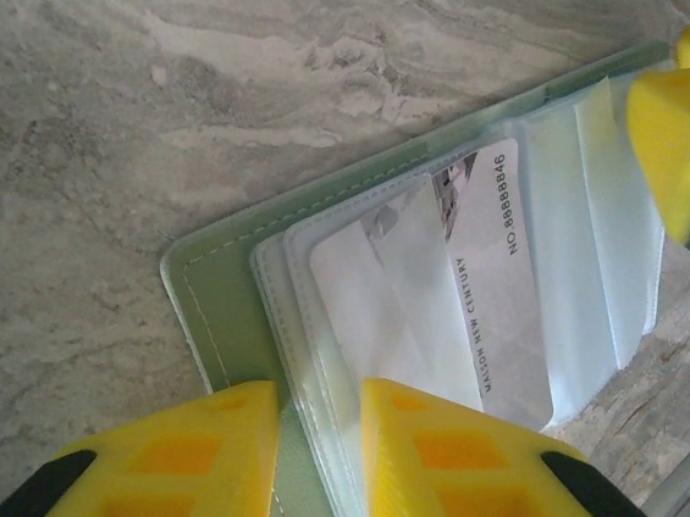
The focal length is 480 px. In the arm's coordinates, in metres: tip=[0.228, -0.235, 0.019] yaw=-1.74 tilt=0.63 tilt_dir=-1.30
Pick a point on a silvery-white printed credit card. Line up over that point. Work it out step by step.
Silvery-white printed credit card: at (486, 298)
Going straight down, the gripper lands at: (307, 397)
Error right in the image ≈ 0.045 m
Error up in the image ≈ 0.015 m
Image right, in the arm's axes = (cos(yaw), sin(yaw)) = (cos(-1.74), sin(-1.74)) = (-0.168, -0.986)
Image up, in the arm's axes = (-sin(yaw), cos(yaw)) = (0.986, -0.168)
Move = error right * image right + error up * image up = 0.045 * (-0.168, -0.986) + 0.015 * (0.986, -0.168) = (0.007, -0.047) m
Goal = tip + move = (0.228, -0.235) + (0.007, -0.047) = (0.235, -0.282) m
Distance to move = sqrt(0.007^2 + (-0.047)^2) = 0.048 m
Lined up before moving (within 0.02 m)? 0.048 >= 0.02, so no
